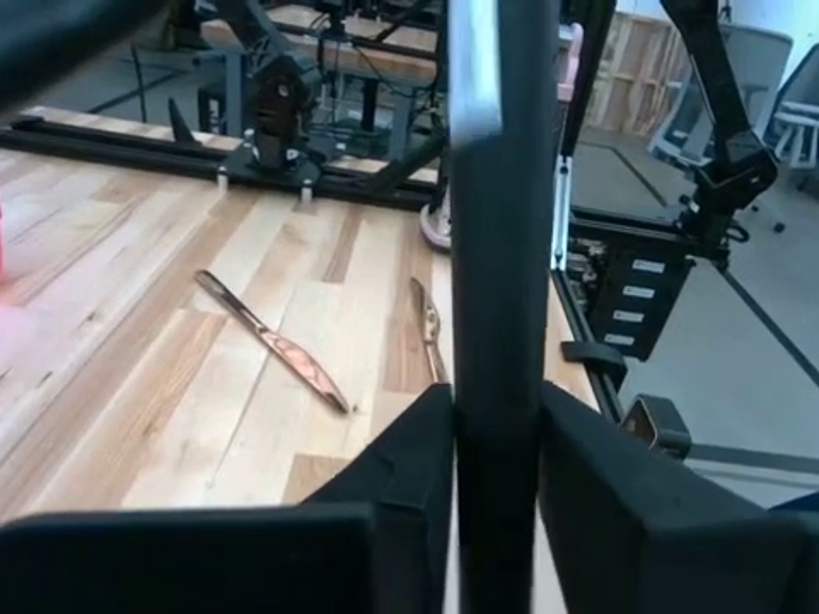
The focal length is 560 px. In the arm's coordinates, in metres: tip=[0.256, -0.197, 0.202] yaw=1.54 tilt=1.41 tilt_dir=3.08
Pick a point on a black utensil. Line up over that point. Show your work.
Black utensil: at (505, 256)
Spot straight below the gripper: below the picture
Offset right in the picture ≈ -0.009 m
Offset up in the picture ≈ -0.012 m (measured in the arm's xy plane; from this camera angle, the point appears above the landing spot)
Picture right, in the arm's axes = (cos(yaw), sin(yaw)) = (cos(1.54), sin(1.54)) = (0.031, 1.000)
Picture up, in the arm's axes = (-sin(yaw), cos(yaw)) = (-1.000, 0.031)
Move = offset right * picture right + offset up * picture up = -0.009 * (0.031, 1.000) + (-0.012) * (-1.000, 0.031) = (0.012, -0.009) m
Target = tip + move = (0.256, -0.197) + (0.012, -0.009) = (0.268, -0.206) m
Length of the move = sqrt(0.012^2 + (-0.009)^2) = 0.015 m
Lined up before moving (within 0.02 m)? 0.015 < 0.02, so yes
